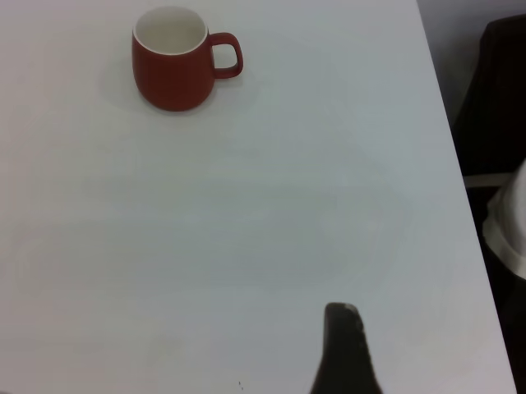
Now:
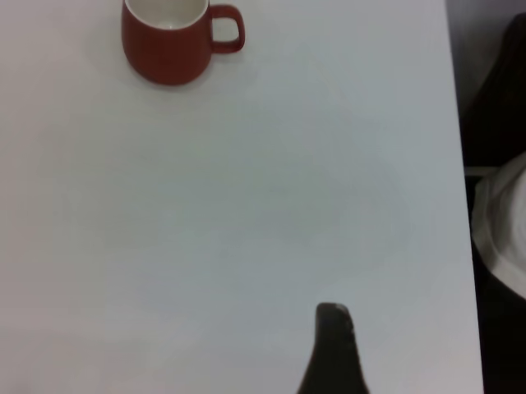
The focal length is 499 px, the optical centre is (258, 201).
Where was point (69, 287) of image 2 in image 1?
[102, 293]
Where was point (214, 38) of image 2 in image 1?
[216, 65]
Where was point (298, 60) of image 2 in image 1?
[293, 78]
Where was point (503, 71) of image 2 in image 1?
[484, 77]
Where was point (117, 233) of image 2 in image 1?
[142, 241]
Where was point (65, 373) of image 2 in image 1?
[104, 371]
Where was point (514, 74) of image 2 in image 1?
[495, 78]
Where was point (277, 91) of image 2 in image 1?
[276, 106]
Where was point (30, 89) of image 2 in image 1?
[54, 125]
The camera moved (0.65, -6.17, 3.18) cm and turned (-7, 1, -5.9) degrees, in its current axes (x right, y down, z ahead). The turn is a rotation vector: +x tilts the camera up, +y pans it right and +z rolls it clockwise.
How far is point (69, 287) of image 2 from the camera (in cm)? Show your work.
Match in image 1: (102, 293)
Lens distortion: small
Corrected for the turn = (102, 293) rotated by (7, -1, 5.9) degrees = (89, 215)
Shift in y = 215 - 287 = -72 px
Pixels from centre = 215 - 201 = 14 px
Depth = (focal length · move down - pixels from centre · move ahead) / shift = (499 · (-6.17) - 14 · 3.18) / (-72) = (-3078.83 - 44.52) / (-72) = -3123.35 / (-72) = 43.4 cm
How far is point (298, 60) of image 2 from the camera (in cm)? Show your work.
Match in image 1: (293, 78)
Lens distortion: small
Corrected for the turn = (293, 78) rotated by (7, -1, 5.9) degrees = (302, 15)
Shift in y = 15 - 60 = -45 px
Pixels from centre = 15 - 201 = -186 px
Depth = (focal length · move down - pixels from centre · move ahead) / shift = (499 · (-6.17) - (-186) · 3.18) / (-45) = (-3078.83 - (-591.48)) / (-45) = -2487.35 / (-45) = 55.3 cm
